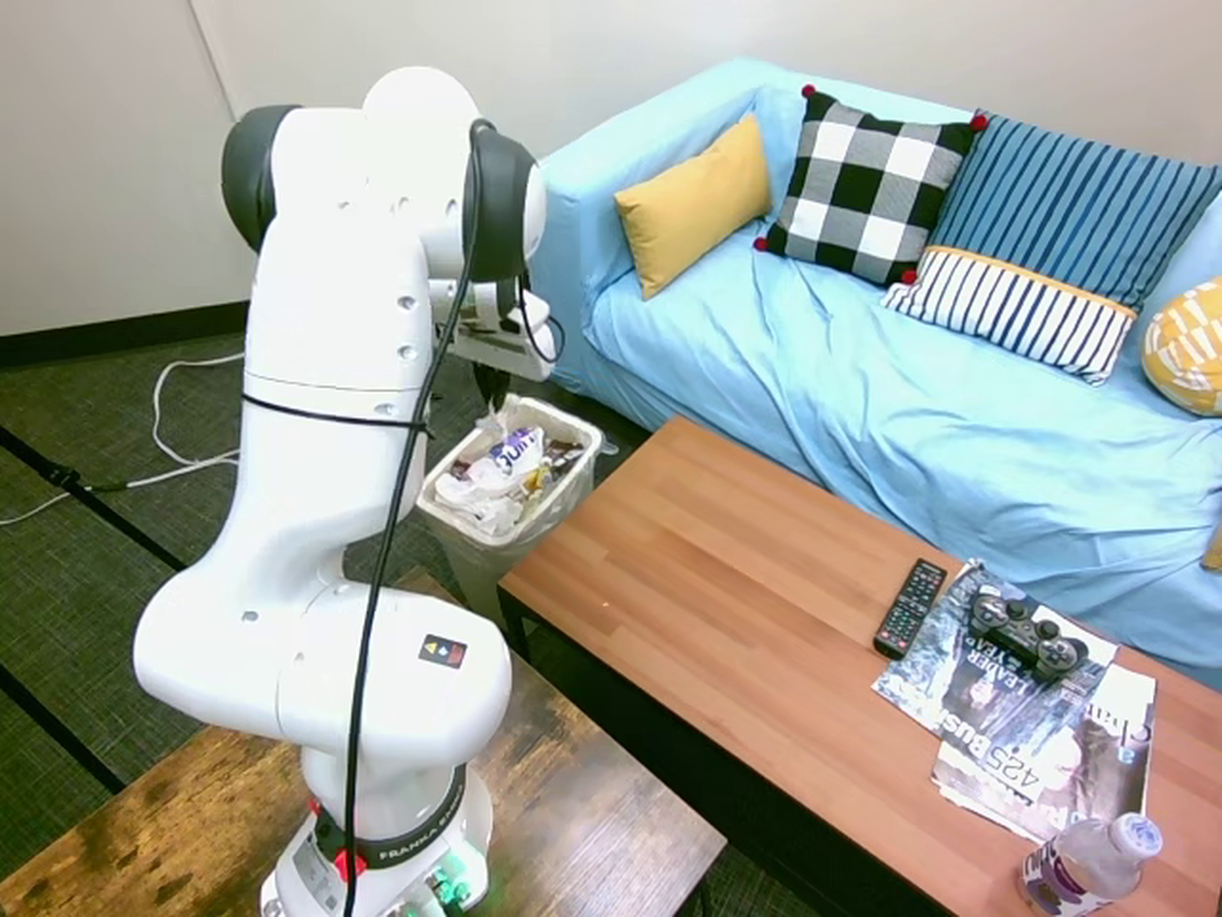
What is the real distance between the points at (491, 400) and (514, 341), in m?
0.155
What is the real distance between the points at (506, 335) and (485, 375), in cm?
12.1
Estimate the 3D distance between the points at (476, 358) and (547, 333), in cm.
12.2
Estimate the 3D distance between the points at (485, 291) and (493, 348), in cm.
18.9
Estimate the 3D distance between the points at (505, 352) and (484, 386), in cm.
9.7
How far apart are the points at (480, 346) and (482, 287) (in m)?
0.202
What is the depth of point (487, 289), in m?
0.895
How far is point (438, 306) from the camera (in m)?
0.901
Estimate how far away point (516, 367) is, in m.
1.081
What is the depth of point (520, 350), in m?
1.061
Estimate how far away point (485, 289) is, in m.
0.895
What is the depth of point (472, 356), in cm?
110.8
